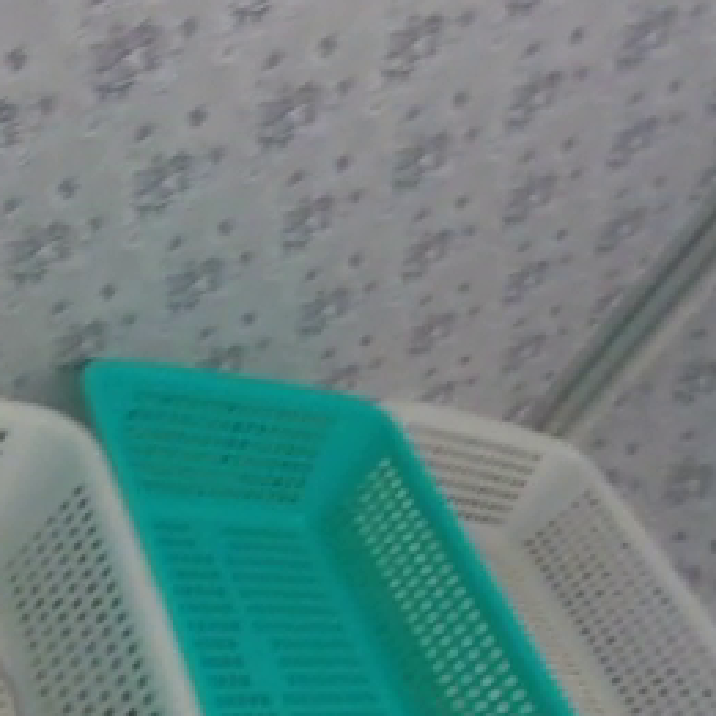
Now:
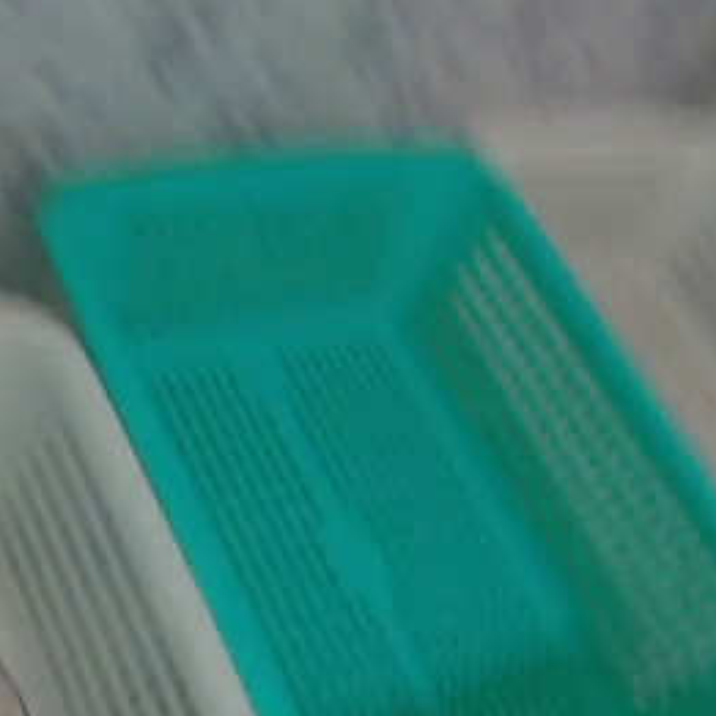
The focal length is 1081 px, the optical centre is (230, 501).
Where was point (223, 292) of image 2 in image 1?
[192, 471]
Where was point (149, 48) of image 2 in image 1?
[174, 289]
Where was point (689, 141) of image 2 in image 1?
[538, 447]
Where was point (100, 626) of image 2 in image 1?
[82, 630]
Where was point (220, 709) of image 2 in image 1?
[165, 667]
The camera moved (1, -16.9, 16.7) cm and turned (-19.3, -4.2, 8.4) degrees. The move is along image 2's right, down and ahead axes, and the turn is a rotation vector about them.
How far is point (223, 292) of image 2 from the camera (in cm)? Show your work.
In image 1: (192, 471)
Lens distortion: small
Without the rotation = (192, 471) rotated by (19.3, 4.2, -8.4) degrees = (239, 90)
Disparity in y = 90 - 292 = -202 px
Pixels from centre = 90 - 501 = -411 px
Depth = (focal length * move down - pixels from centre * move ahead) / disparity = (1081 * (-16.9) - (-411) * 16.7) / (-202) = (-18268.9 - (-6863.7)) / (-202) = -11405.2 / (-202) = 56.5 cm
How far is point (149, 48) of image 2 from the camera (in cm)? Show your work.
In image 1: (174, 289)
Lens distortion: small
Without the rotation = (174, 289) rotated by (19.3, 4.2, -8.4) degrees = (188, -124)
Disparity in y = -124 - 48 = -172 px
Pixels from centre = -124 - 501 = -625 px
Depth = (focal length * move down - pixels from centre * move ahead) / disparity = (1081 * (-16.9) - (-625) * 16.7) / (-172) = (-18268.9 - (-10437.5)) / (-172) = -7831.4 / (-172) = 45.5 cm
